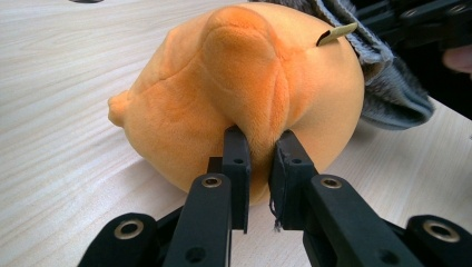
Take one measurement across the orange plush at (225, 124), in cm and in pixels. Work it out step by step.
Real size ≈ 10.4 cm
Edges: (174, 183), (318, 20)
Size in the image = √((318 − 174)² + (183 − 20)²) = 217 px
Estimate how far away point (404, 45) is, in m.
0.159
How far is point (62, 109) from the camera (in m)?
0.183
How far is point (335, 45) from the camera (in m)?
0.103
